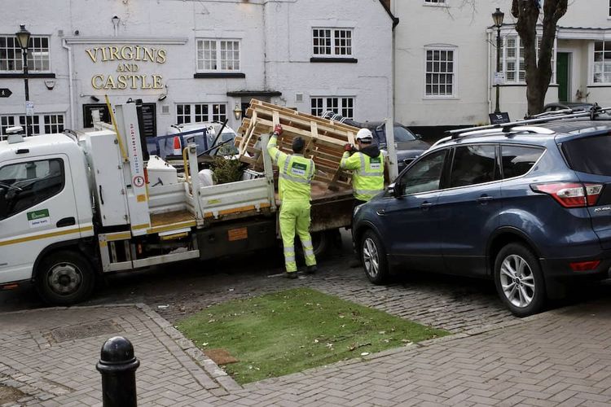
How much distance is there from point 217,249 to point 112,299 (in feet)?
5.16

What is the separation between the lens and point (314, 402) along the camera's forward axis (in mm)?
5594

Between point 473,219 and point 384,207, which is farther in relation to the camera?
point 384,207

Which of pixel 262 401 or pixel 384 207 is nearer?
pixel 262 401

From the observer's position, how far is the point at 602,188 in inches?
270

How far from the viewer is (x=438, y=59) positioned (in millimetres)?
29391

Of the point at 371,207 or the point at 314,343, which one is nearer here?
the point at 314,343

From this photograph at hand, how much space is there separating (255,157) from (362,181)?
1.72 metres

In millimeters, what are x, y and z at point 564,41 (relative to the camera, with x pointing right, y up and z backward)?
(10865, 6771, -31531)

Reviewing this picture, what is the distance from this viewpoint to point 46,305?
1002cm

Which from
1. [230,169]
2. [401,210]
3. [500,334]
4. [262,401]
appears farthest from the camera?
[230,169]

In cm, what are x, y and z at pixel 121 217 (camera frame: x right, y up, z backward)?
(-244, -19, -1002)

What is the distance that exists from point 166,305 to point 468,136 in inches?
170

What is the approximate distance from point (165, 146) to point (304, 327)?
14.4 metres

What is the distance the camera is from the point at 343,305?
8562mm

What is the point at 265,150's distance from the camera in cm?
1070

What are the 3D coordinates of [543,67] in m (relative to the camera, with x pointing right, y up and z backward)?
(5.25, 3.00, -16.58)

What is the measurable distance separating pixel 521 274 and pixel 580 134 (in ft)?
4.76

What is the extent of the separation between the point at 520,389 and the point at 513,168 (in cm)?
270

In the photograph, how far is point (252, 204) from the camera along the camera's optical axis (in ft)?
35.1

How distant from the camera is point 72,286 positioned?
32.6 feet

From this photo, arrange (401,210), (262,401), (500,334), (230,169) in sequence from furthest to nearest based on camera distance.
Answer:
(230,169) → (401,210) → (500,334) → (262,401)

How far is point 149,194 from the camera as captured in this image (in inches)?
419
